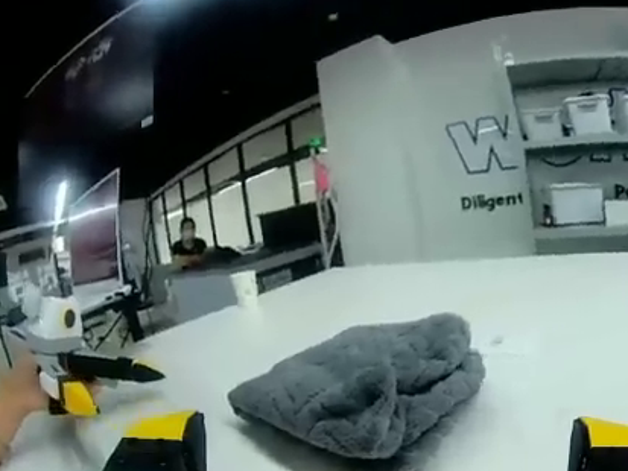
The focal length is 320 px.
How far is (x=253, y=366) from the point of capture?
0.429 m

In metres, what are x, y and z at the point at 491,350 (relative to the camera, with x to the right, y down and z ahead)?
(0.210, 0.136, 0.323)

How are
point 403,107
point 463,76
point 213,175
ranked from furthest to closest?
1. point 213,175
2. point 403,107
3. point 463,76

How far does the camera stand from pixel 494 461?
15.6 centimetres

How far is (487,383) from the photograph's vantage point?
0.258 meters

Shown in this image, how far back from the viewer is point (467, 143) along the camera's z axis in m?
2.356

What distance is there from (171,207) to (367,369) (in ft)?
23.231

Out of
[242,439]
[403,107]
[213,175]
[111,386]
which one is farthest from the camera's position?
[213,175]

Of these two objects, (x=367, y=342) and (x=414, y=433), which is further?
(x=367, y=342)

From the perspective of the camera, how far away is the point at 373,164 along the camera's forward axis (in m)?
2.787

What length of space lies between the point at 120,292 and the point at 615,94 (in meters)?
3.040

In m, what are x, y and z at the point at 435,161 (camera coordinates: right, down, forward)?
(0.998, -0.644, 2.527)

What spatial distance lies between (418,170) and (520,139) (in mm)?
1094

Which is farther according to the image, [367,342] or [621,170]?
[621,170]

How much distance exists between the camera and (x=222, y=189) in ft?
17.297

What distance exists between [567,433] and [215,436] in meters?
0.317

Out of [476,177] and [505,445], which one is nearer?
[505,445]

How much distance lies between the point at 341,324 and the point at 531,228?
1.654m

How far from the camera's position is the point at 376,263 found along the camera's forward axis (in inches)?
111.10

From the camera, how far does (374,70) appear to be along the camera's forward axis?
2666 mm

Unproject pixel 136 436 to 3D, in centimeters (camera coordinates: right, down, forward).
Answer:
(-5.8, 5.7, 7.3)

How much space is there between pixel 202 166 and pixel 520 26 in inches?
206.91

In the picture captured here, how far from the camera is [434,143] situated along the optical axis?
8.263ft
